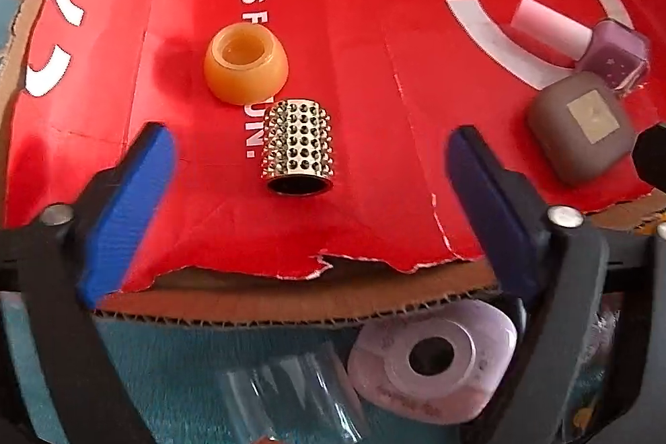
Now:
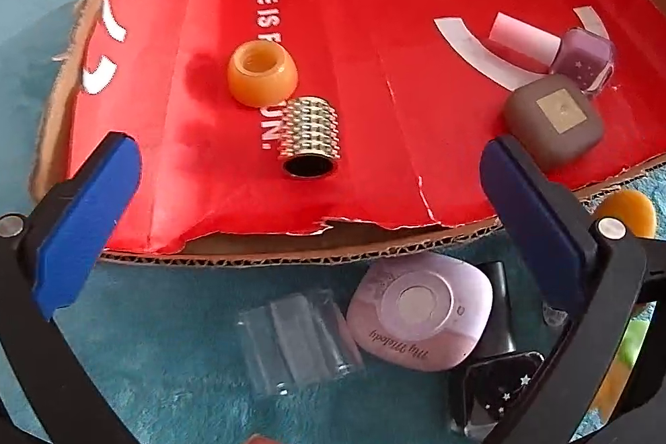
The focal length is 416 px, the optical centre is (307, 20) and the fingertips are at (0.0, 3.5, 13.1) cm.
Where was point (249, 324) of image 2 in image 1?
[233, 372]
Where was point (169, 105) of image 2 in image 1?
[135, 101]
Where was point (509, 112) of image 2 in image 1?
[535, 115]
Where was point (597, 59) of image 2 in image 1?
[631, 56]
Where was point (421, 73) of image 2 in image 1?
[433, 64]
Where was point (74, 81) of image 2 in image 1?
[15, 80]
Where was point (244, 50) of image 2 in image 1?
[224, 37]
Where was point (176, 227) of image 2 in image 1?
[144, 256]
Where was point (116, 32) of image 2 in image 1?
[70, 14]
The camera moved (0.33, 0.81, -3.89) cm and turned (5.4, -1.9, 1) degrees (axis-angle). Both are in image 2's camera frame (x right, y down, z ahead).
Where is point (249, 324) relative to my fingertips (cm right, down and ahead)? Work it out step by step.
Match in image 1: (233, 372)
Lens distortion: too large to triangulate
Depth: about 12.6 cm
Right of the camera: about -2.2 cm
Down from the camera: about 11.6 cm
From the fingertips = (right, down, depth) - fingertips = (-2.2, 11.6, 12.6) - (0.0, 3.5, 13.1) = (-2.2, 8.1, -0.5) cm
Between the fingers? no
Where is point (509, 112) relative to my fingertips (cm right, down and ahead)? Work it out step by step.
Match in image 1: (535, 115)
Lens distortion: too large to triangulate
Depth: about 19.0 cm
Right of the camera: about 10.2 cm
Down from the camera: about 4.7 cm
From the fingertips = (right, down, depth) - fingertips = (10.2, 4.7, 19.0) - (0.0, 3.5, 13.1) = (10.2, 1.2, 5.9) cm
Between the fingers? no
